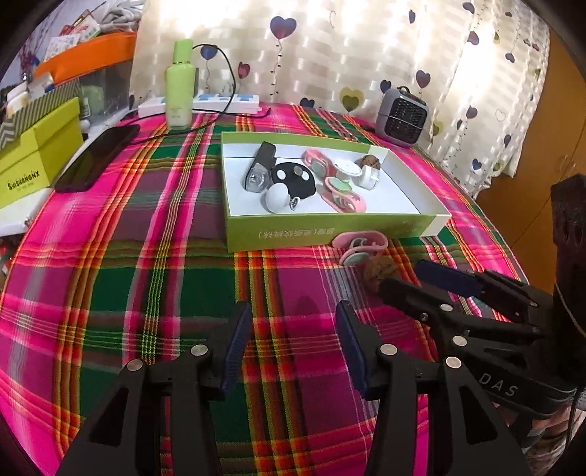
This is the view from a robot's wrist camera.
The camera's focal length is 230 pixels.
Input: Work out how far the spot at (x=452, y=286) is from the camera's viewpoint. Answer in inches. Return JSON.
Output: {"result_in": 5.4}
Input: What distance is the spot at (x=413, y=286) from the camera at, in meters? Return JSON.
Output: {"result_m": 0.118}
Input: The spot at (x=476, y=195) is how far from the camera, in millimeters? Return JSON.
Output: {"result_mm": 785}
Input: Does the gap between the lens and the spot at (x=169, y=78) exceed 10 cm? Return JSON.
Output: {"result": true}
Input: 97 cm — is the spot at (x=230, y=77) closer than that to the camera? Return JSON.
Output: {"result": true}
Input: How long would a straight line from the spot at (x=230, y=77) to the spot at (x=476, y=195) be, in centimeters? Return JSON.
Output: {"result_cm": 109.9}
